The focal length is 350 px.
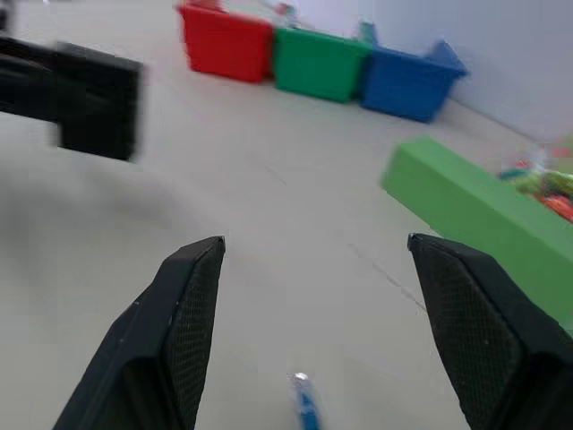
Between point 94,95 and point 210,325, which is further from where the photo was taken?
point 94,95

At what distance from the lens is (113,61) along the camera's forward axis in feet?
0.59

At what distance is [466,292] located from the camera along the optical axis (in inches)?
2.84

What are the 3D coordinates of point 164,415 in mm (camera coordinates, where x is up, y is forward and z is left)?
(-37, 64, 21)

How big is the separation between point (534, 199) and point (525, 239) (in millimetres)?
58

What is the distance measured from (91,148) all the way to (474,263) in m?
0.20

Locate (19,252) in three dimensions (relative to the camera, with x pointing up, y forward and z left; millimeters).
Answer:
(-24, 221, 166)

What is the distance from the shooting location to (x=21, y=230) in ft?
0.76

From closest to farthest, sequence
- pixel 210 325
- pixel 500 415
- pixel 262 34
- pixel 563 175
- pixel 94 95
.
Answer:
1. pixel 500 415
2. pixel 210 325
3. pixel 94 95
4. pixel 563 175
5. pixel 262 34

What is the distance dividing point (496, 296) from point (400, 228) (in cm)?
26.7

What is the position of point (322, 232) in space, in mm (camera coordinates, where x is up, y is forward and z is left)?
(-15, 296, -34)

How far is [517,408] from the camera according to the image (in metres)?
0.06

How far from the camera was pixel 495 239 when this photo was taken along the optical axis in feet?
0.94

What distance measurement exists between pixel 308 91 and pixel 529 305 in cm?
49.2

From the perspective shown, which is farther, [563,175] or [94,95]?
[563,175]

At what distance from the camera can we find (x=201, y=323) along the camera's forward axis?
3.02 inches

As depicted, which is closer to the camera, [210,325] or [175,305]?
[175,305]

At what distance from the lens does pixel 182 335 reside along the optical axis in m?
0.07

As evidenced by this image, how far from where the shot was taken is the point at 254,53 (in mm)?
487

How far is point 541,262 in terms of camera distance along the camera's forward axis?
0.863ft

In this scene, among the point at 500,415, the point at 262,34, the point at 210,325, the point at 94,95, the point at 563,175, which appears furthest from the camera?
the point at 262,34

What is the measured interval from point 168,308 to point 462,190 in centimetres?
29.5

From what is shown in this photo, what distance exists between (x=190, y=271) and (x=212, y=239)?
0.075 feet
